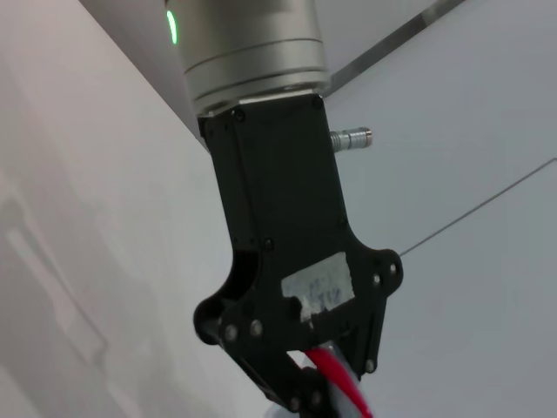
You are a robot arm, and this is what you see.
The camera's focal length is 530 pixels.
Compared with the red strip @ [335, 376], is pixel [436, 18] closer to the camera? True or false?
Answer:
false
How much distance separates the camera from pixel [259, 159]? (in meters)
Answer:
0.200 m
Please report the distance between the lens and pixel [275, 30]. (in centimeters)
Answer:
19.6 cm
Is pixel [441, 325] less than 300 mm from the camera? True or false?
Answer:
false
